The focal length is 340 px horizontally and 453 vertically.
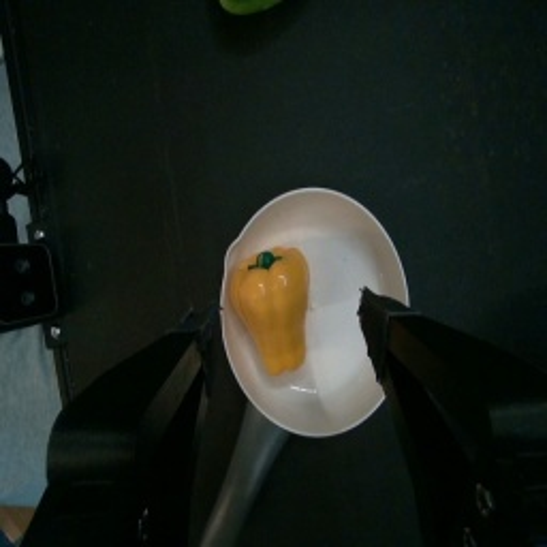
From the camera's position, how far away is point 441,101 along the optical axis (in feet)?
0.780

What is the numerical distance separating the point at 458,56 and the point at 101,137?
0.274 m

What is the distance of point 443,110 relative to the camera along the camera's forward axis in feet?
0.779

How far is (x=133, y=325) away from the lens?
0.262m

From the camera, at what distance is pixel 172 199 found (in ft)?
0.853

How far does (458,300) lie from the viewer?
0.769ft

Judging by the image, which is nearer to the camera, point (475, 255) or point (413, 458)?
point (413, 458)

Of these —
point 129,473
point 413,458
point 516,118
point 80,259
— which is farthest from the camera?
point 80,259

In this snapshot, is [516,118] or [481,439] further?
[516,118]

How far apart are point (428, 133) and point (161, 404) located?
0.230m

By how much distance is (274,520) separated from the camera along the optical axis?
247 millimetres

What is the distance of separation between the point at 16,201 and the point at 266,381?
0.235 meters

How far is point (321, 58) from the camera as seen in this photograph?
24.8 cm

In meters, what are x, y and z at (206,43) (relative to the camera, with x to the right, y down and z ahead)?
(-0.054, -0.133, 0.259)

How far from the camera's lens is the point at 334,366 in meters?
0.235

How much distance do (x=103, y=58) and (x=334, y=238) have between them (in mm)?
215

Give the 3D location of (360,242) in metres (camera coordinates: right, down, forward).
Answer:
(0.057, -0.015, 0.228)

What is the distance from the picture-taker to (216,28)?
10.18 inches

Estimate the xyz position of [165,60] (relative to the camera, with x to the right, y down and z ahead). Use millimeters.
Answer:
(-87, -125, 263)

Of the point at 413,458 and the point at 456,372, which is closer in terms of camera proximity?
the point at 456,372

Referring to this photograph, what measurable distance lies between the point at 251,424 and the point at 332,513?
0.077 m

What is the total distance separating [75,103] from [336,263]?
23.1cm

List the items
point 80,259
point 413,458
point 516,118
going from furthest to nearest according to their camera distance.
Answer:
1. point 80,259
2. point 516,118
3. point 413,458
